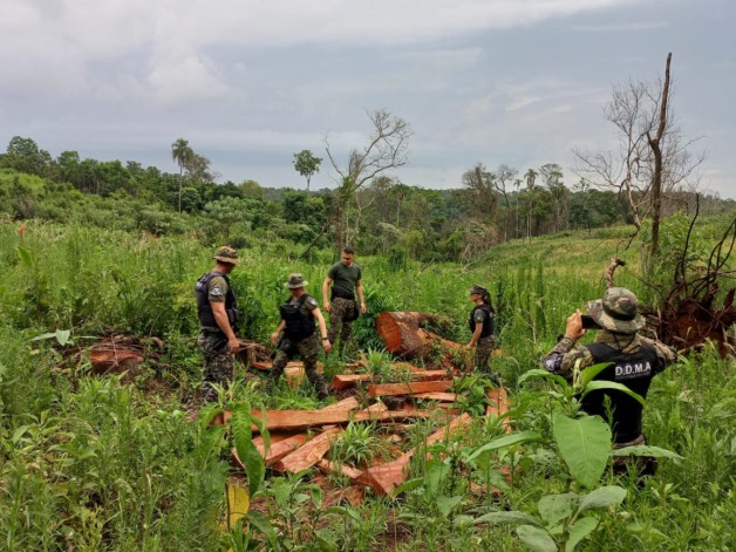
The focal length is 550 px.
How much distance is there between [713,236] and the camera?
718 cm

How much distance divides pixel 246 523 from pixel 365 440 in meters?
1.65

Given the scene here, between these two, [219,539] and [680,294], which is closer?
[219,539]

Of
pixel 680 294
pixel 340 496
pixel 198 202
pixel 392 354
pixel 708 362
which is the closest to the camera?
pixel 340 496

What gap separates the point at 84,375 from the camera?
5.82 m

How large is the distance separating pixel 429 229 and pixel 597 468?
2467 inches

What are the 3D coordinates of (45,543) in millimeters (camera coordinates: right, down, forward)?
(-1603, 1336, 2848)

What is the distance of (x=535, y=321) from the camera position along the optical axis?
27.9 feet

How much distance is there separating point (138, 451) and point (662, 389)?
3952 mm

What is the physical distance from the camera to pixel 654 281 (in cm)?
735

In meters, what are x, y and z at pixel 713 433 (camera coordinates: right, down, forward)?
(2.14, 0.97, 3.26)

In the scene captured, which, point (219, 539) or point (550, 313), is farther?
point (550, 313)

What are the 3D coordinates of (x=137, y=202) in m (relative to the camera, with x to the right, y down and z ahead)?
(-18.22, -5.82, 45.72)

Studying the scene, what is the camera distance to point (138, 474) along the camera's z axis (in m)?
3.51

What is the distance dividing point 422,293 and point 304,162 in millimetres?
56723

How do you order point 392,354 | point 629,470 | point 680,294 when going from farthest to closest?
point 392,354 > point 680,294 > point 629,470

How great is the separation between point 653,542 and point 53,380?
5575 mm

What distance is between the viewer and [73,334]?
6697mm

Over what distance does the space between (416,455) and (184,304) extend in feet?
15.5

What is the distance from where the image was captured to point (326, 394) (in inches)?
276

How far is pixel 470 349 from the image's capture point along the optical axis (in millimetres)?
8041

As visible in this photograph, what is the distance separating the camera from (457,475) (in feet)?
11.6

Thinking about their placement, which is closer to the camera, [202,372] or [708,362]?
[708,362]
